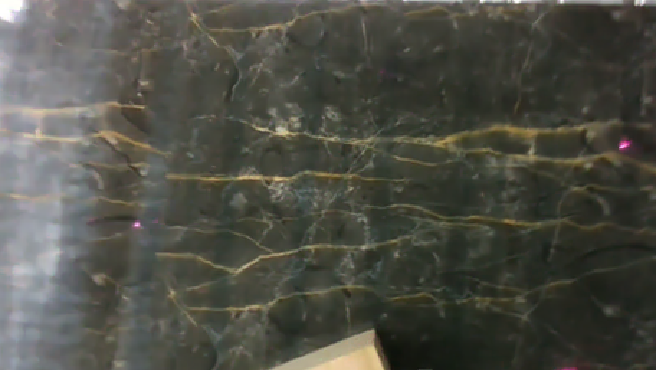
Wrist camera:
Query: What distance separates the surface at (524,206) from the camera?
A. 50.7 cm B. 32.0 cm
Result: B. 32.0 cm
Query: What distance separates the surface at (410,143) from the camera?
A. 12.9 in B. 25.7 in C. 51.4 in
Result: A. 12.9 in
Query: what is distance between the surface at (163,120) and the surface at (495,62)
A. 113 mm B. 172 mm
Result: B. 172 mm
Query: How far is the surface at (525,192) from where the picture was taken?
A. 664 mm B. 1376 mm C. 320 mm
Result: C. 320 mm
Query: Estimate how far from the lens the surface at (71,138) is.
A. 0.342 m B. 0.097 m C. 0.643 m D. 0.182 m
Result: A. 0.342 m
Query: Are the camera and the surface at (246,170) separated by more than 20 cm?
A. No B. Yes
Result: B. Yes
